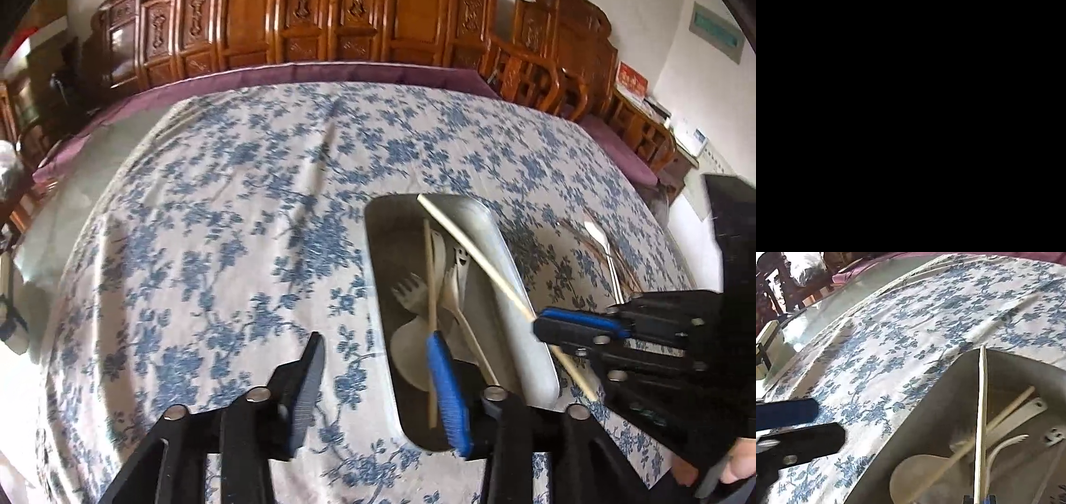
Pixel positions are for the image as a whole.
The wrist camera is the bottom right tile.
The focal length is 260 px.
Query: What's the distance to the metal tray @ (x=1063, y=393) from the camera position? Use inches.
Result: 8.0in or so.
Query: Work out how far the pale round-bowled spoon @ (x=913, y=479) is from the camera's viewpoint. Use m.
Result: Around 0.193m.
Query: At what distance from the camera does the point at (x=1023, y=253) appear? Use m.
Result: I'd say 0.946m.
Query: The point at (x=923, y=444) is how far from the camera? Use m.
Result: About 0.223m from the camera.
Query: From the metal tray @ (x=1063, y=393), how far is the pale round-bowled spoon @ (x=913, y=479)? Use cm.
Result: I get 15.3cm.
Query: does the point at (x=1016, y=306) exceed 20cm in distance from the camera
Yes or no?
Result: yes
